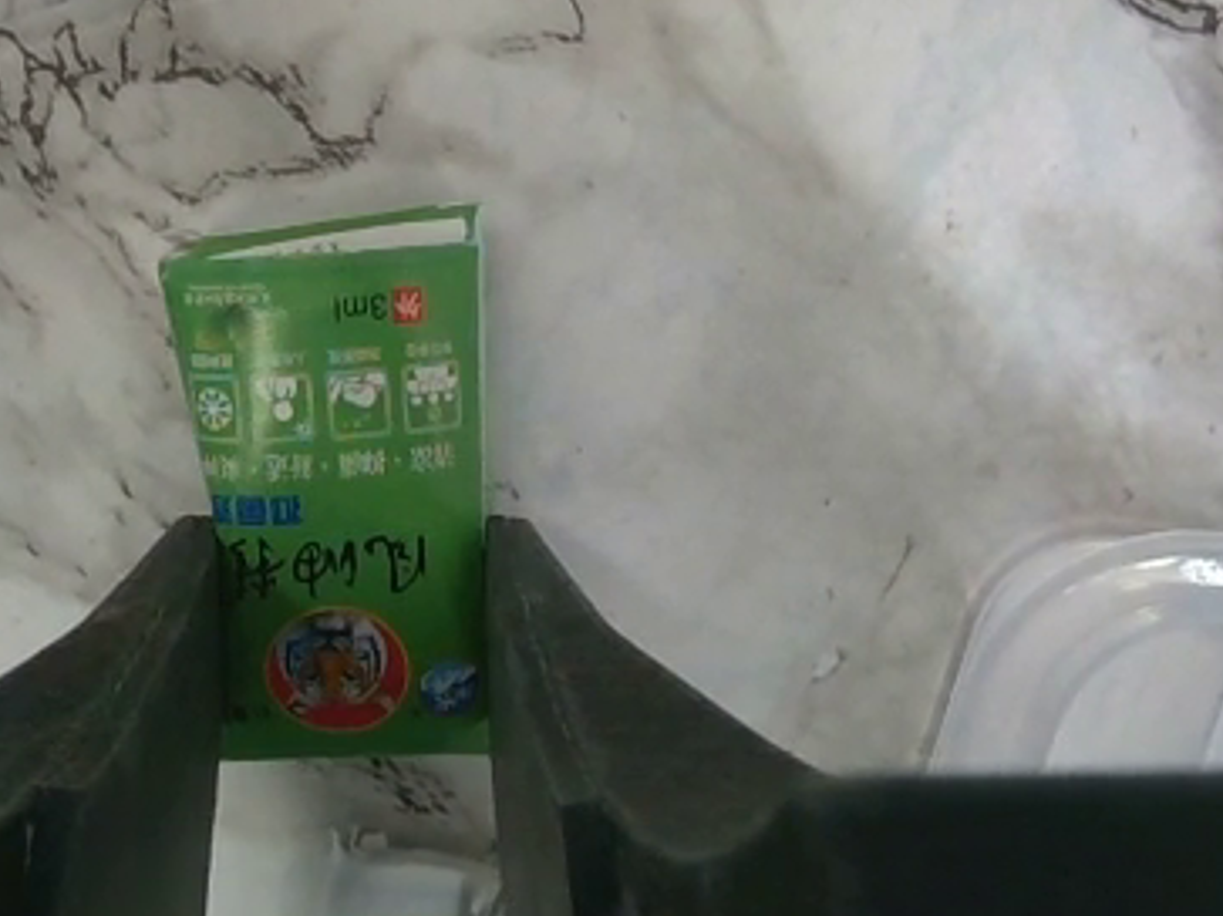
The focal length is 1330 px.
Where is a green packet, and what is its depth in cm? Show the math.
Pixel: (328, 341)
Opposite edges: (320, 227), (336, 752)
Size in the image = √((336 − 320)² + (752 − 227)²) = 525 px
Actual size ≈ 5.7 cm
Distance from the camera = focal length × actual size / size in the image = 1330 × 5.7 / 525 = 14.4 cm
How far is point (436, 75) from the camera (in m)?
0.15
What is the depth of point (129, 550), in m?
0.17
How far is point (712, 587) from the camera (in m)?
0.16
